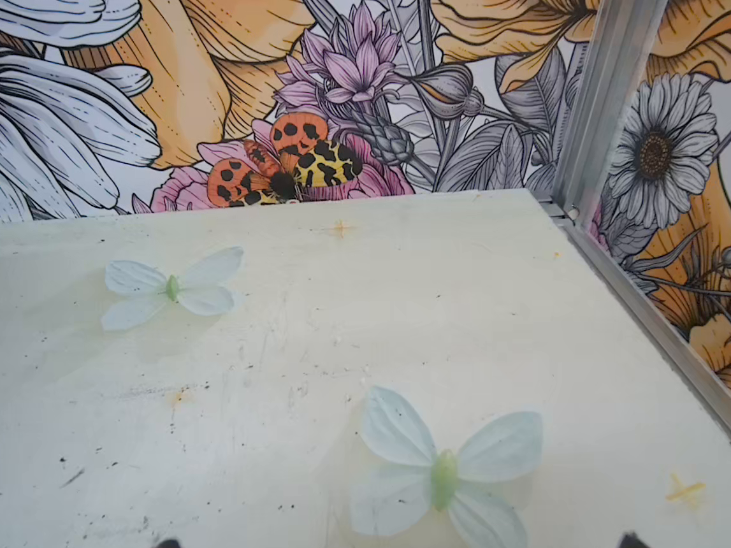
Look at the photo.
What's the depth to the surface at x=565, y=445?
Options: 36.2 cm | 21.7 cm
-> 21.7 cm
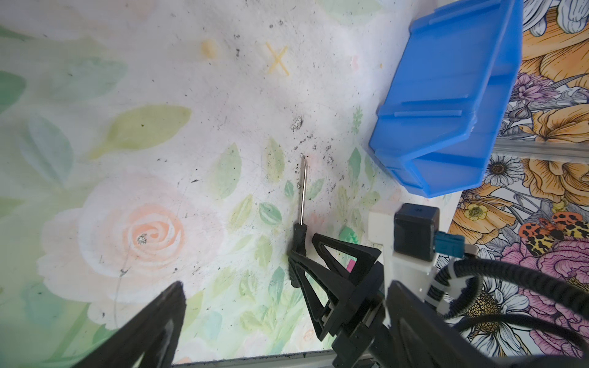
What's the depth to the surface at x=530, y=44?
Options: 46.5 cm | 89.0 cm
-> 46.5 cm
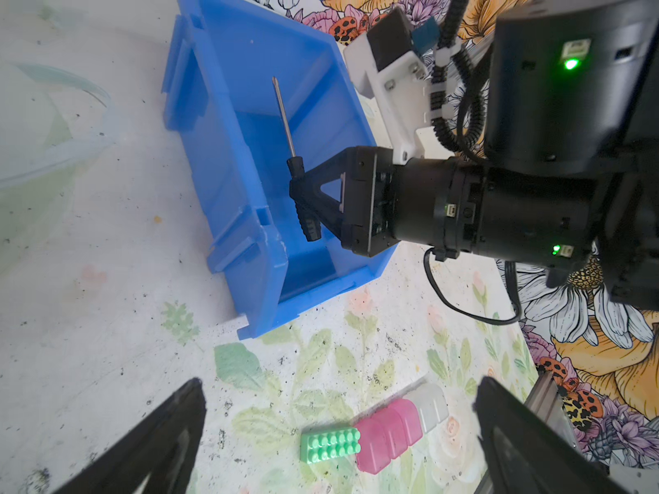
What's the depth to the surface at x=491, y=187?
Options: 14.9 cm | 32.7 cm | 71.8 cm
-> 14.9 cm
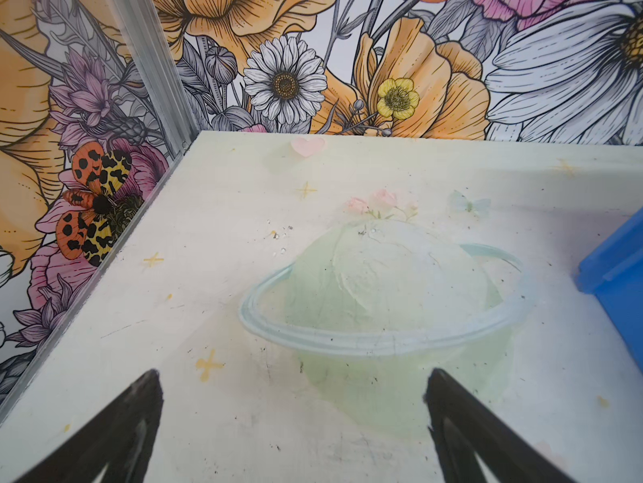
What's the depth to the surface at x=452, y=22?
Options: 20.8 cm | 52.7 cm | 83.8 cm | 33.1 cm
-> 33.1 cm
